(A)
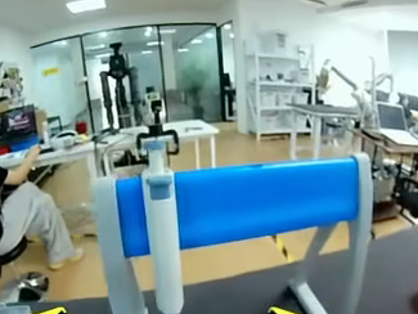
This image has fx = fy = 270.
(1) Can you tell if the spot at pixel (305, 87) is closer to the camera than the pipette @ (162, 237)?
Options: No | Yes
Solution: No
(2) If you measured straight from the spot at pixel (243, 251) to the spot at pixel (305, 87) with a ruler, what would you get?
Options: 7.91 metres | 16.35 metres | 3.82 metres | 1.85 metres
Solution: 3.82 metres
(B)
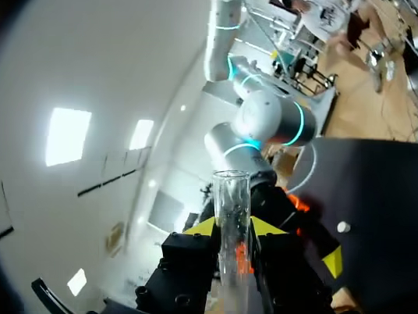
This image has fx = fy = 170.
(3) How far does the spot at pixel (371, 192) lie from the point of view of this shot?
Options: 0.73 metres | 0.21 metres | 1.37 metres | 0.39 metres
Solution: 0.21 metres
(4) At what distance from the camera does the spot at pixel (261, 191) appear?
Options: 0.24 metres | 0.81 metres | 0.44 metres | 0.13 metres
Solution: 0.24 metres
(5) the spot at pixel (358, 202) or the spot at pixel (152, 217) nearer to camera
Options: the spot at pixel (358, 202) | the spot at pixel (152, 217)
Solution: the spot at pixel (358, 202)
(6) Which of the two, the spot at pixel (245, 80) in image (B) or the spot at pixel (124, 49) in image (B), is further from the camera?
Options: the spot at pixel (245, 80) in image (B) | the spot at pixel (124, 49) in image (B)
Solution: the spot at pixel (124, 49) in image (B)
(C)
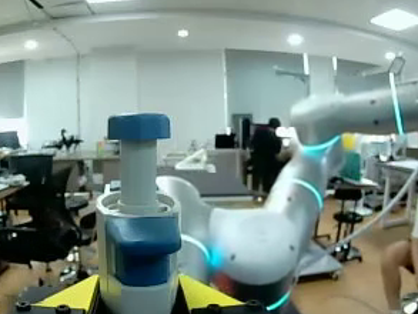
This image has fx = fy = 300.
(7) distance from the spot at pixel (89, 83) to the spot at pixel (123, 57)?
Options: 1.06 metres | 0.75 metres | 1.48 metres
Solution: 0.75 metres
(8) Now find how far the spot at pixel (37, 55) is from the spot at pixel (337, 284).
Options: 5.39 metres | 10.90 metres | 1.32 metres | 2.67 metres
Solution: 5.39 metres
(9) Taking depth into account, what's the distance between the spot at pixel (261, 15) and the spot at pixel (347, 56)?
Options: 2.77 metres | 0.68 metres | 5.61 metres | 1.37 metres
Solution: 2.77 metres
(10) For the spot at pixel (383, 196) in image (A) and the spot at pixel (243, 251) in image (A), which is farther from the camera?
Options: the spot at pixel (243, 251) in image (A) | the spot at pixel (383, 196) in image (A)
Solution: the spot at pixel (383, 196) in image (A)
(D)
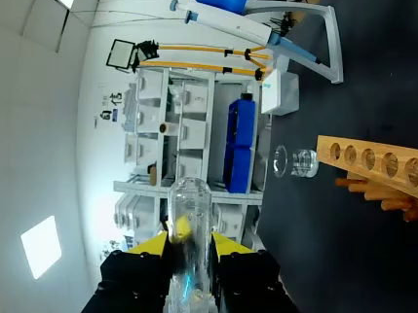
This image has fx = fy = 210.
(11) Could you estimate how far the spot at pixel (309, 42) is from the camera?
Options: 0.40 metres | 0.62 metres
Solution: 0.40 metres
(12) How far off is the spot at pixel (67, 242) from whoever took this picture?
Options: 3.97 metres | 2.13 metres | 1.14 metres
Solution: 2.13 metres
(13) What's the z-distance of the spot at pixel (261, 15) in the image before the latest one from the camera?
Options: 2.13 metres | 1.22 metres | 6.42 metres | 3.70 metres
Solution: 3.70 metres
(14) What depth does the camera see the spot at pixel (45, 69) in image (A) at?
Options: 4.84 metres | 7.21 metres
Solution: 4.84 metres
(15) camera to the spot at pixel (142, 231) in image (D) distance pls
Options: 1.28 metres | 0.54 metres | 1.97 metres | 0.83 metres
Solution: 1.97 metres
